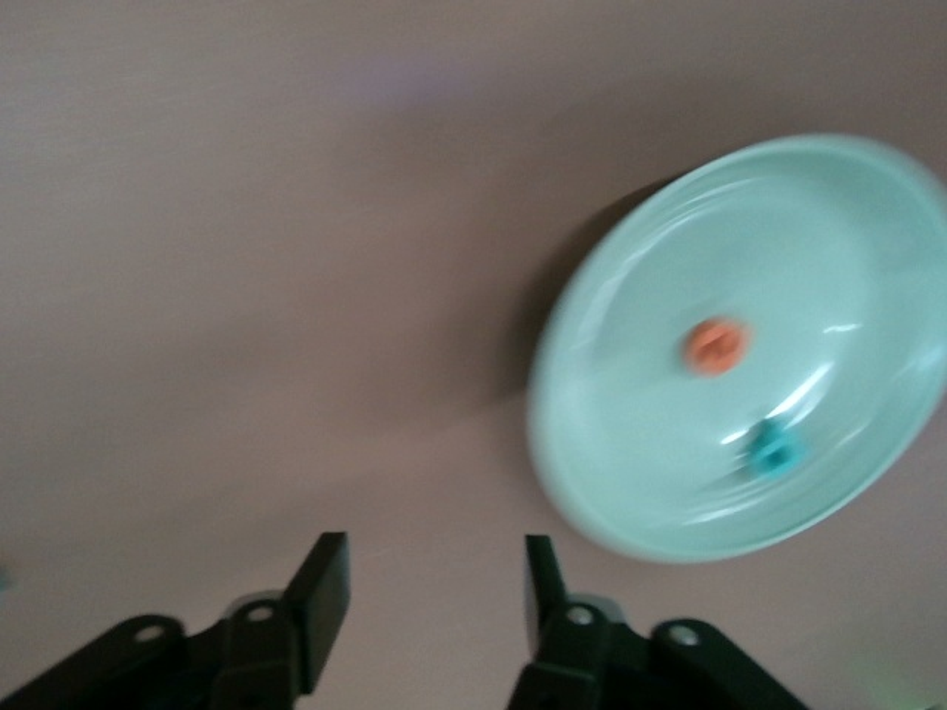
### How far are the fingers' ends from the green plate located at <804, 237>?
~8.1in

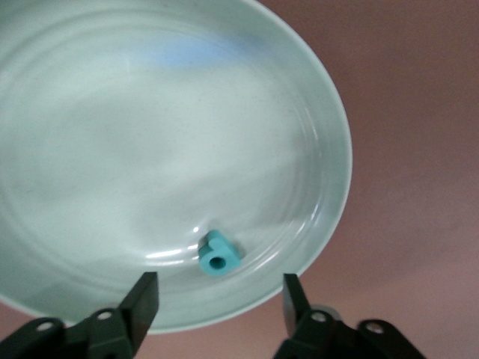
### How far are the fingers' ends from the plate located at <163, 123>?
~3.7in

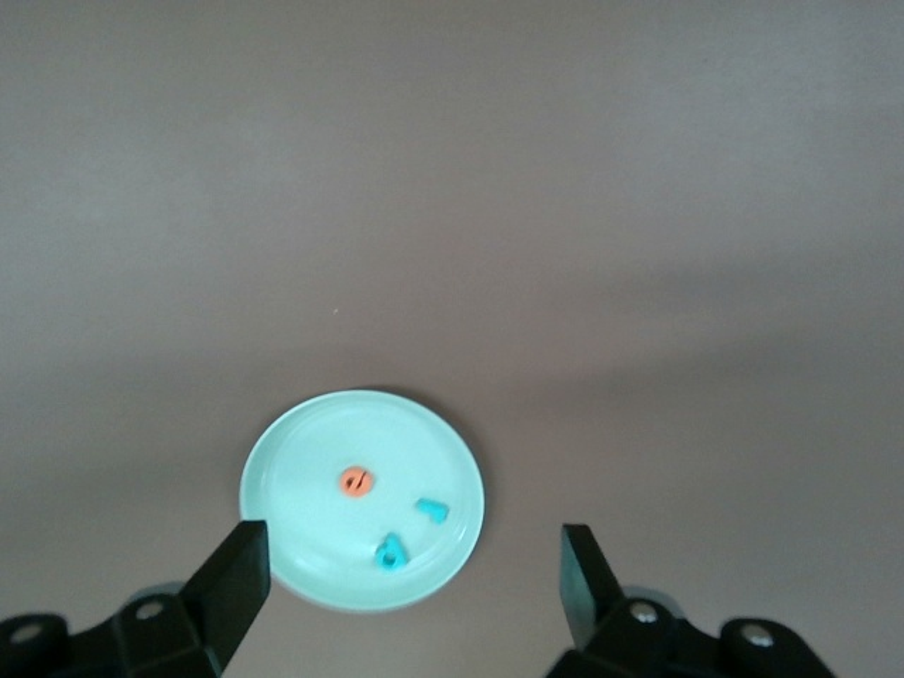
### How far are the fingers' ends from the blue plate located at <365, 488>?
~12.1in

